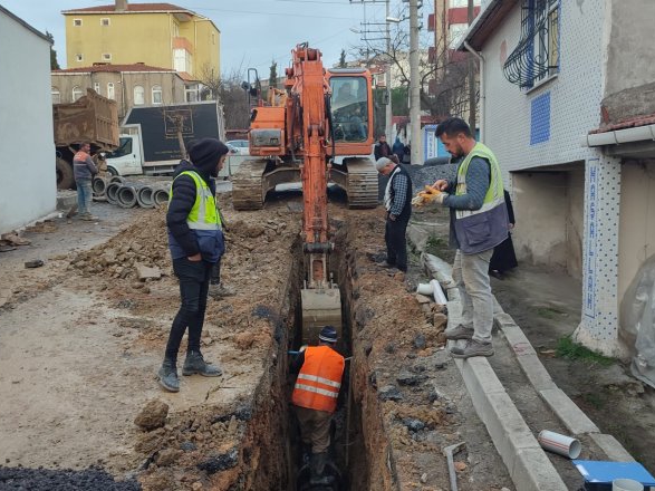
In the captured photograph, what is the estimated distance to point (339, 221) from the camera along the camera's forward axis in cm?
1287

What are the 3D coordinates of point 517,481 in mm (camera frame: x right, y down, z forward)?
(1124, 1400, 4063)

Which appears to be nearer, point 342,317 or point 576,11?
point 576,11

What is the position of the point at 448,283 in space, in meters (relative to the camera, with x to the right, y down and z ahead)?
(1.41, 0.45, 7.98)

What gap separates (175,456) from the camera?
4.37 meters

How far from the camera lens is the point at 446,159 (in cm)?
1735

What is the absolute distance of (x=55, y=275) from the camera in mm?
9524

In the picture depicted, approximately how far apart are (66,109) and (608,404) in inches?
676

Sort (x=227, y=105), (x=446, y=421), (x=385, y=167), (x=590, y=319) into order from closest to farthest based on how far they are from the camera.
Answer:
(x=446, y=421), (x=590, y=319), (x=385, y=167), (x=227, y=105)

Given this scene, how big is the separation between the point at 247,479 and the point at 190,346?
1.25 meters

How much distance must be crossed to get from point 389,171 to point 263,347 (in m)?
3.27

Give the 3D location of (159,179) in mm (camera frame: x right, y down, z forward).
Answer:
(-5435, -2139, 21829)

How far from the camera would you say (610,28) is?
637 centimetres

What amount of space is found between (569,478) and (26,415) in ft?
12.5

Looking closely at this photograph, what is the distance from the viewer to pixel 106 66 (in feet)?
143

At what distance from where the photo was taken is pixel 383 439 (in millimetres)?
5452

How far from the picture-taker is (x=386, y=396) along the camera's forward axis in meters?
5.61

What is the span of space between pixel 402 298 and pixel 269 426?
2.50 metres

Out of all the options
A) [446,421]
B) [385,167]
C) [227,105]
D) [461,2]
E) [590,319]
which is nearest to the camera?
[446,421]

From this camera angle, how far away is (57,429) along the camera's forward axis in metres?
4.80

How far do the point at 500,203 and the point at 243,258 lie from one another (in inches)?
227

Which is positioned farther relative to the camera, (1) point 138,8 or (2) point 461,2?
(2) point 461,2

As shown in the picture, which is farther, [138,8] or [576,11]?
[138,8]
